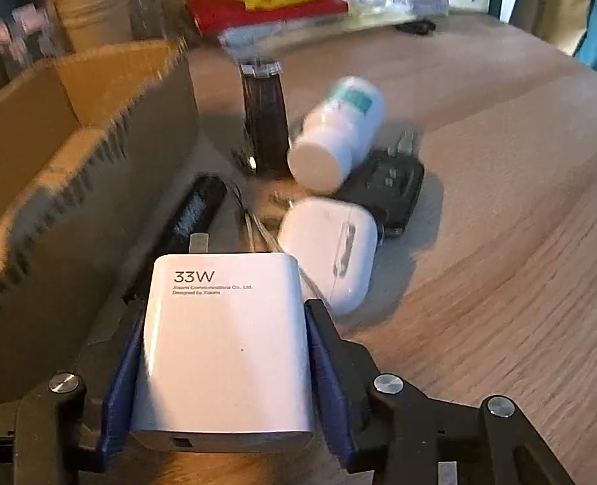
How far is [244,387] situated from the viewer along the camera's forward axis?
0.09m

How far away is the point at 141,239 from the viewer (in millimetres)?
201

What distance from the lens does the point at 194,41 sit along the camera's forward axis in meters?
0.41

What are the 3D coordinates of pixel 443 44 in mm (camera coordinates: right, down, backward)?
(176, -219, -392)

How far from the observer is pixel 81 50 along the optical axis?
0.944ft

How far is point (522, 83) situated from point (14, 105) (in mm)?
454

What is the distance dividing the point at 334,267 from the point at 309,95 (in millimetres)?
193

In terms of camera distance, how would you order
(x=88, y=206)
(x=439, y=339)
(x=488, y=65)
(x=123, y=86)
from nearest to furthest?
(x=88, y=206) → (x=439, y=339) → (x=123, y=86) → (x=488, y=65)

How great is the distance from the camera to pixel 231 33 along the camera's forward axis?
14.77 inches

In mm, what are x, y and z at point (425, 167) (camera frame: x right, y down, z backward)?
(85, -47, -248)

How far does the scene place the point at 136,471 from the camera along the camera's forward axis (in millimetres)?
125

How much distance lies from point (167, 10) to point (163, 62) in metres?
0.24

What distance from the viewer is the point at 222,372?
0.304 ft

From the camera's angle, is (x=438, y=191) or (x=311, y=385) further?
(x=438, y=191)

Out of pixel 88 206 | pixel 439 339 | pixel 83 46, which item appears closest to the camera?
pixel 88 206

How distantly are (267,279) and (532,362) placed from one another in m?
0.14

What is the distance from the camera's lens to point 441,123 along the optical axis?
0.28m

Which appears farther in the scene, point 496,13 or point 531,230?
point 496,13

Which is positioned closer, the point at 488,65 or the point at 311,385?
the point at 311,385

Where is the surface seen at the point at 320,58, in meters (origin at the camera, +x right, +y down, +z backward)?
(0.027, -0.178, -0.358)

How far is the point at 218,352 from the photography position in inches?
3.79

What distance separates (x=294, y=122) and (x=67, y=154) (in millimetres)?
174

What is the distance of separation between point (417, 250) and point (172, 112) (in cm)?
15.8
